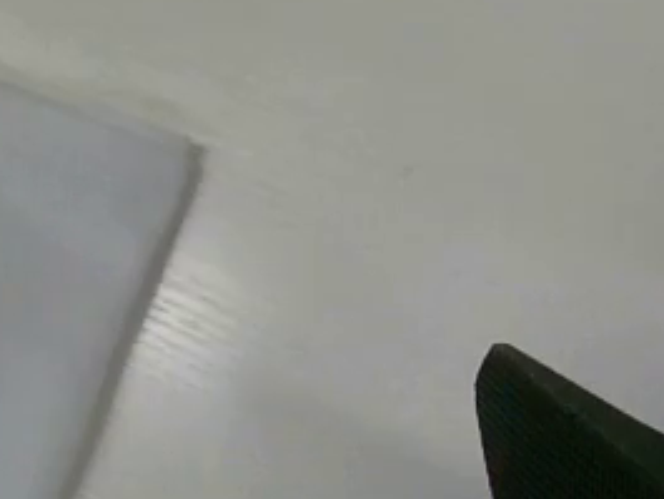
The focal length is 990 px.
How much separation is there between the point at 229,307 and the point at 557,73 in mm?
151

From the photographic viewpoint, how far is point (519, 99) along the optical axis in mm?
376

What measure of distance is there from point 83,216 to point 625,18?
0.218 meters

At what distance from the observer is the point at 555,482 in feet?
0.382

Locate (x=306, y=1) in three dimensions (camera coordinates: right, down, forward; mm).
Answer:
(-10, -96, 381)

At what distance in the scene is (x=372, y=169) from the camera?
1.225 ft

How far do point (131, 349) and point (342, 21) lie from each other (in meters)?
0.149

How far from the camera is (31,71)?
1.239 feet

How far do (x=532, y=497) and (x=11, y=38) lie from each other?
0.318m

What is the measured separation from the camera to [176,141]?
374mm

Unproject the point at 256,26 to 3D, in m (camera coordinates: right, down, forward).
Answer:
(-0.030, -0.087, 0.380)

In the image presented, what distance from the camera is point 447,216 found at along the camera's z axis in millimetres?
371

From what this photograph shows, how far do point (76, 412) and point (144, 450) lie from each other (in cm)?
2.9

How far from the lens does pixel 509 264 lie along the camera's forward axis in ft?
1.211

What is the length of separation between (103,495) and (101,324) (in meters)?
0.063

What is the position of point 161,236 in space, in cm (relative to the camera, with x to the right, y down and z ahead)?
(-6.5, -0.5, 37.0)

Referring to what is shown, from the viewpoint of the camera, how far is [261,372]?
0.364m

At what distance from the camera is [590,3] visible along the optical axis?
1.250 ft
